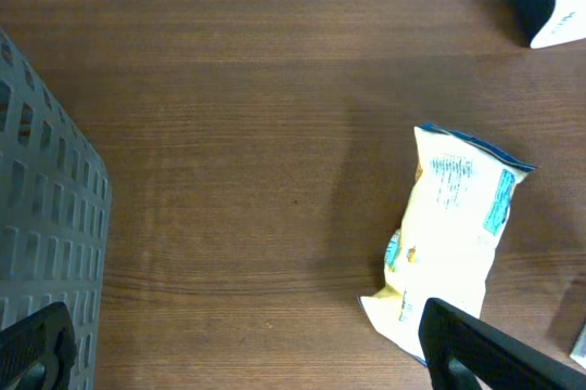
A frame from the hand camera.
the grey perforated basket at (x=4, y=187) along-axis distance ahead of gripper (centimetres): 9.4
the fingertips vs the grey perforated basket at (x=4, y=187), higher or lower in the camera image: lower
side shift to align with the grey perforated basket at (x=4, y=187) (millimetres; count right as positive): -127
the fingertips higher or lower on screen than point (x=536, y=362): higher
